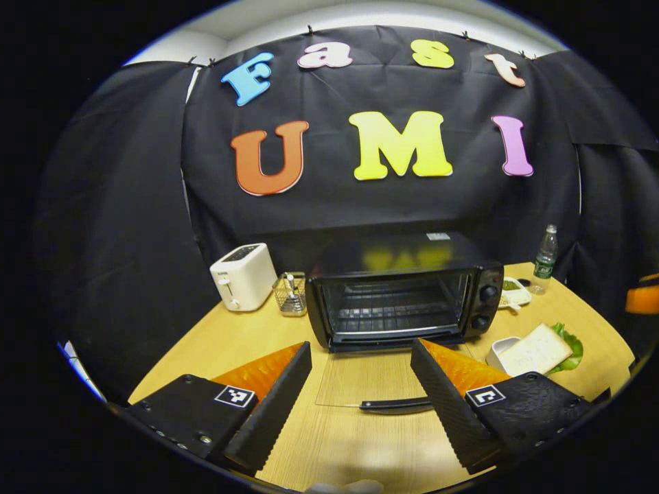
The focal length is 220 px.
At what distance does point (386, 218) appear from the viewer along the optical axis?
2.351 feet

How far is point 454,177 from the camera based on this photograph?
2.091 feet

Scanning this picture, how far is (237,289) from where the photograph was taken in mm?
556

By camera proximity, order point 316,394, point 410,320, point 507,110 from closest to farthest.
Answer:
point 316,394 < point 410,320 < point 507,110

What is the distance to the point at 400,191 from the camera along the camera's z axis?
0.690 metres

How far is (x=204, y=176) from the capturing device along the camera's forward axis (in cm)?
77.0

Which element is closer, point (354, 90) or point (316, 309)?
point (316, 309)

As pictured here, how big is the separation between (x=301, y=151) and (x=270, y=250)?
1.401 feet

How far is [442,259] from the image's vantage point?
0.331 metres

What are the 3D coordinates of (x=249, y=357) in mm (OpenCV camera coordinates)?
(-185, 268, 399)

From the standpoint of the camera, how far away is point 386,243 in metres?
0.450

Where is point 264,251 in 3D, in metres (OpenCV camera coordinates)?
(-0.214, 0.015, 0.697)

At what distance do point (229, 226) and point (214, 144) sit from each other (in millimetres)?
409

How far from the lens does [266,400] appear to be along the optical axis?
0.071 m

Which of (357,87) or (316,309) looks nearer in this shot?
(316,309)

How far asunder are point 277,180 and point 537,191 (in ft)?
3.422

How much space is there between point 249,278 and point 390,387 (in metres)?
0.460

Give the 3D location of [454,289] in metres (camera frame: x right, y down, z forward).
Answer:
(0.243, 0.097, 0.373)

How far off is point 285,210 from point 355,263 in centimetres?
48.0

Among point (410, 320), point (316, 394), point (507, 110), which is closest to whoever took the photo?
point (316, 394)

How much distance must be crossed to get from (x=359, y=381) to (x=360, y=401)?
0.047 metres

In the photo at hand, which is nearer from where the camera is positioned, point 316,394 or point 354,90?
point 316,394

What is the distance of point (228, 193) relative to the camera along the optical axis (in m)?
0.786
